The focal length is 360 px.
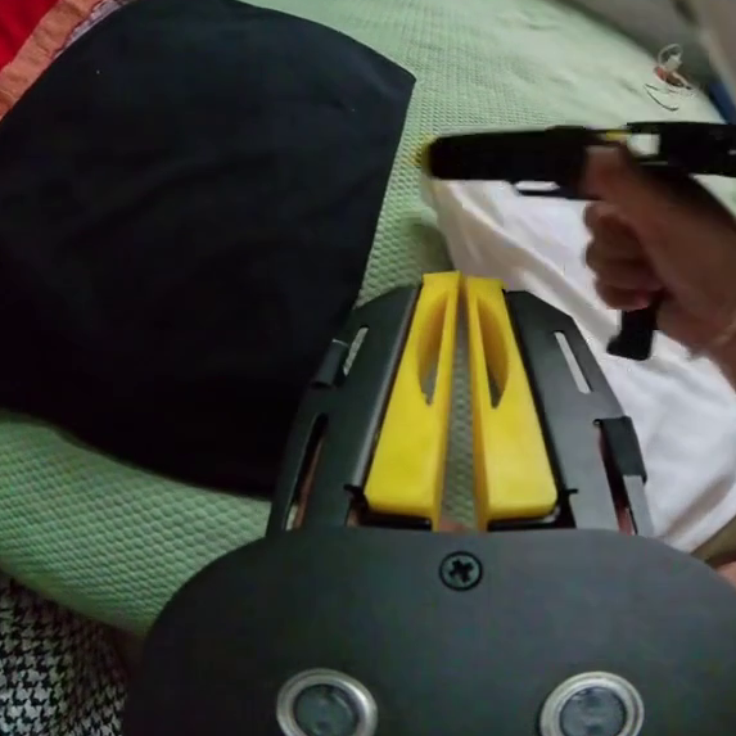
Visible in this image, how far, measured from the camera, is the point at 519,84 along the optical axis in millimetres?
402

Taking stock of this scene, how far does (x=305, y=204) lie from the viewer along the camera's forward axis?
9.60 inches

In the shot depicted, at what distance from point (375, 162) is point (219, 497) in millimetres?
286

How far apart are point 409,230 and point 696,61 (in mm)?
1962

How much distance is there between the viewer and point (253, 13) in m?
0.265

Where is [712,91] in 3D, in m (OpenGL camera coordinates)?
(1.466, 1.198, -0.761)

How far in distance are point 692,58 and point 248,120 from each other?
2.015 metres

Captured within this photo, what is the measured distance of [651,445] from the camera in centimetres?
27.1

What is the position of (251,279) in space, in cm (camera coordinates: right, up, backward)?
(-7.5, 5.2, -22.1)

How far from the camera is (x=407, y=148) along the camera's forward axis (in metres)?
0.312

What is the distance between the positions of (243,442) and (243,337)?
6.4cm

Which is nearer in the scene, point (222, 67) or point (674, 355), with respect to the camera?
point (222, 67)

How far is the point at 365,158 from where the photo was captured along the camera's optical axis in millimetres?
278

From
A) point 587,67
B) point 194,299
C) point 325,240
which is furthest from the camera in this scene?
point 587,67

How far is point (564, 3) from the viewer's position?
726 millimetres

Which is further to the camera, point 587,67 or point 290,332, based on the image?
point 587,67

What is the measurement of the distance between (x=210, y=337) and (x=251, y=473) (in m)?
0.087

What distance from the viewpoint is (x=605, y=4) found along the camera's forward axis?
73.8 cm

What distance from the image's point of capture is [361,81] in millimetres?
290

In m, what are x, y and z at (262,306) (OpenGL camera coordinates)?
(-0.066, 0.036, -0.222)

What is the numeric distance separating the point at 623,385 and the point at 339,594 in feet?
1.097

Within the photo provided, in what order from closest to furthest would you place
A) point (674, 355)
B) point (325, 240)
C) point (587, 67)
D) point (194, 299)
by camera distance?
point (194, 299) → point (325, 240) → point (674, 355) → point (587, 67)

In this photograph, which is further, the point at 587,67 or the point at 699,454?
the point at 587,67
